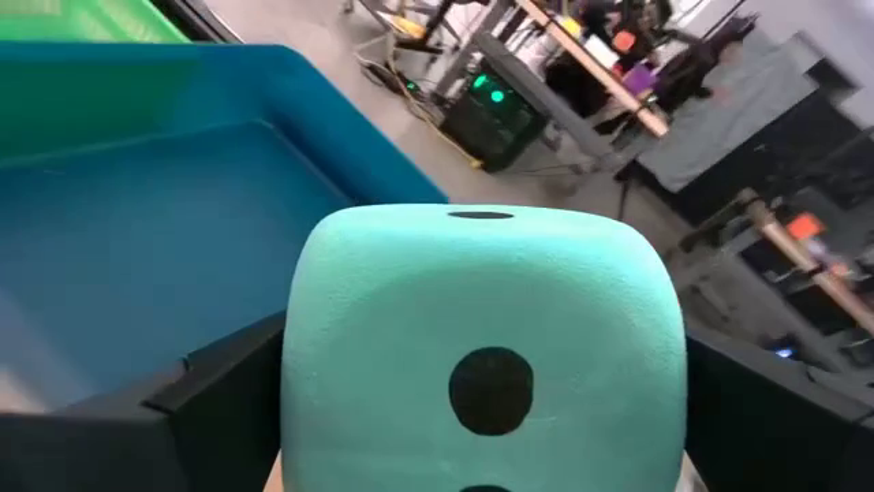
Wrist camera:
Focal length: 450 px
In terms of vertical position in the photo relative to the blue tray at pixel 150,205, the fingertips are further down.
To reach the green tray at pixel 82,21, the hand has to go left.
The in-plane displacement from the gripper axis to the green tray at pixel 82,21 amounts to 10.0 inches left and 3.7 inches up.
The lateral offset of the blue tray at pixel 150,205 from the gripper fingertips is 7.1 inches left.
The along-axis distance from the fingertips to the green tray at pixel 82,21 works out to 9.5 inches.
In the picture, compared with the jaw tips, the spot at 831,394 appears lower.
